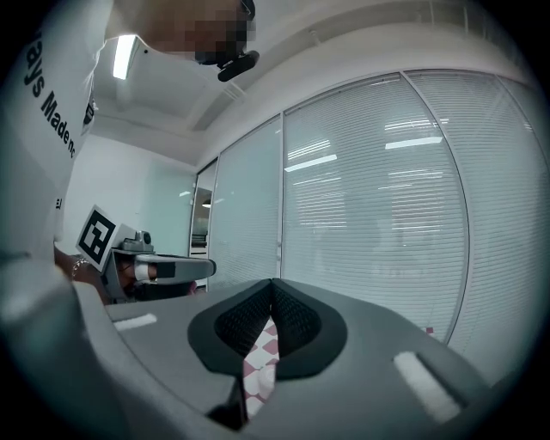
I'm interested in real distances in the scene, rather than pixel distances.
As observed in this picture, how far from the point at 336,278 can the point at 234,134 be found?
6.149ft

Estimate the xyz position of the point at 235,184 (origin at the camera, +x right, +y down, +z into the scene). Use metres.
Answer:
(-0.401, -0.346, 1.318)

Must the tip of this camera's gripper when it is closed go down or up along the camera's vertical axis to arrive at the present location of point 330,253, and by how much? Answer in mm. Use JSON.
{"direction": "down", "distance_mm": 154}

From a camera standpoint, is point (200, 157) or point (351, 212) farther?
point (200, 157)

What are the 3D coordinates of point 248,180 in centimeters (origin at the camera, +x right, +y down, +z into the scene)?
(-23.8, -35.1, 119.1)

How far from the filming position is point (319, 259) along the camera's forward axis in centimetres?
71.7

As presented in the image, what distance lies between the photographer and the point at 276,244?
899 millimetres

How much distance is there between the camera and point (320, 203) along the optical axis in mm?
764

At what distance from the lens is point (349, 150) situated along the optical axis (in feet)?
2.223

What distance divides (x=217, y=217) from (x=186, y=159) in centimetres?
164.7

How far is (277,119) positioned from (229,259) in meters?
1.450

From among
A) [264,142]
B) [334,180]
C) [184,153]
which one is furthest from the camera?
[184,153]

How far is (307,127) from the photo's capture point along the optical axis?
88.4 cm

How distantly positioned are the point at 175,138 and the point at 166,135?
0.642ft

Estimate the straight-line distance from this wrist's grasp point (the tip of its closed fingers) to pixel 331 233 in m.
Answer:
0.679

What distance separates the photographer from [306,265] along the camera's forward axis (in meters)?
0.758

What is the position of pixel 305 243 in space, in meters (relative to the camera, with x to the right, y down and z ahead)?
(0.196, 0.165, 0.785)

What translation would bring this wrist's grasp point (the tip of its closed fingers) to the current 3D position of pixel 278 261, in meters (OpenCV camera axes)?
(0.040, 0.250, 0.749)

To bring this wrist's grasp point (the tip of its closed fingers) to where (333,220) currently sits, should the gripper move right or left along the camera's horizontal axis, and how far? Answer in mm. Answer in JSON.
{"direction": "right", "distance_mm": 343}

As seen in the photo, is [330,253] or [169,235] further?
[169,235]

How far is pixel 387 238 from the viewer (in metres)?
0.511

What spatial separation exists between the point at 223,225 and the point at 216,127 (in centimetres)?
191.7

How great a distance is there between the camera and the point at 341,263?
2.084ft

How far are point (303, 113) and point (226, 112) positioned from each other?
175.1 cm

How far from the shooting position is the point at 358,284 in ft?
1.828

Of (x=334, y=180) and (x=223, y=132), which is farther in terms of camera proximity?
(x=223, y=132)

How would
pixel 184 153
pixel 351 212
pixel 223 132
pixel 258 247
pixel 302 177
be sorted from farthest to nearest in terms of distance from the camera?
1. pixel 184 153
2. pixel 223 132
3. pixel 258 247
4. pixel 302 177
5. pixel 351 212
